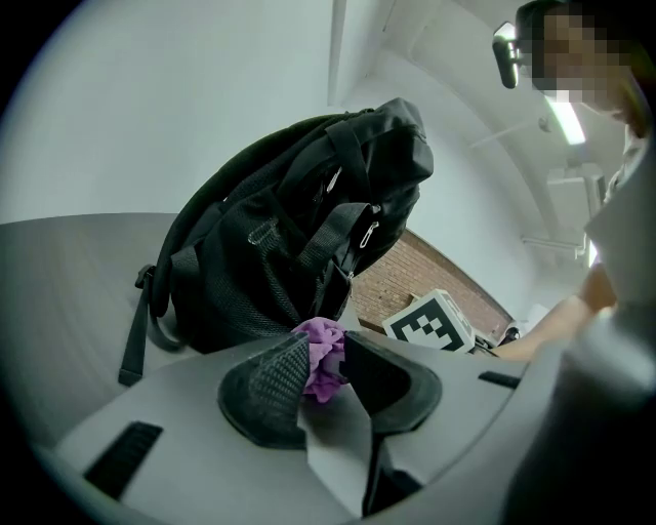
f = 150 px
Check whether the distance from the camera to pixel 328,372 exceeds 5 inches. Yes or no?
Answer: yes
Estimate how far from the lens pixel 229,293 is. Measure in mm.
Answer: approx. 142 millimetres
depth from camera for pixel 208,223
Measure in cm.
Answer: approx. 14.0 centimetres
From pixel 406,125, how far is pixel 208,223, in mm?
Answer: approx. 252 millimetres
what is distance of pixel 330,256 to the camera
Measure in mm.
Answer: approx. 135 millimetres
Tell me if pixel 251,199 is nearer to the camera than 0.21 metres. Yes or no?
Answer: yes
